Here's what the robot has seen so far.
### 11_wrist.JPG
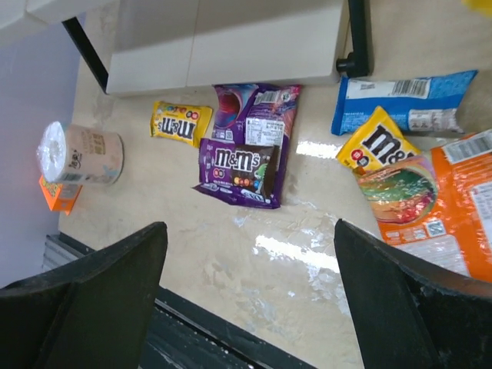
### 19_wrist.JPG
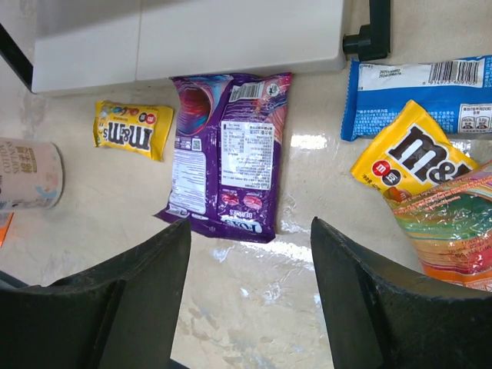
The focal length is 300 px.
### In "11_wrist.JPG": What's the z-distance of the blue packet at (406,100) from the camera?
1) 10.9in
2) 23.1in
1

